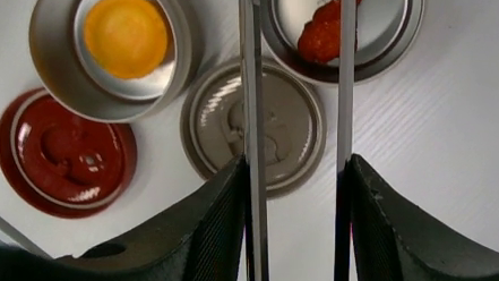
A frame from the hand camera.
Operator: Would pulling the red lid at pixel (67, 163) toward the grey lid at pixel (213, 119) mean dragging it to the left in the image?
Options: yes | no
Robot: no
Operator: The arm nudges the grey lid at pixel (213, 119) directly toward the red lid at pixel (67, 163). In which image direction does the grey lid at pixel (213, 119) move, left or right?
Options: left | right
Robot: left
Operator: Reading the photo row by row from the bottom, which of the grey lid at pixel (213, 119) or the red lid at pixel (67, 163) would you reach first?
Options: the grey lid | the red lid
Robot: the red lid
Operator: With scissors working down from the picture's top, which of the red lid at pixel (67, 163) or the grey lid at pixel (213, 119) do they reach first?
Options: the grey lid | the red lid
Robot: the grey lid
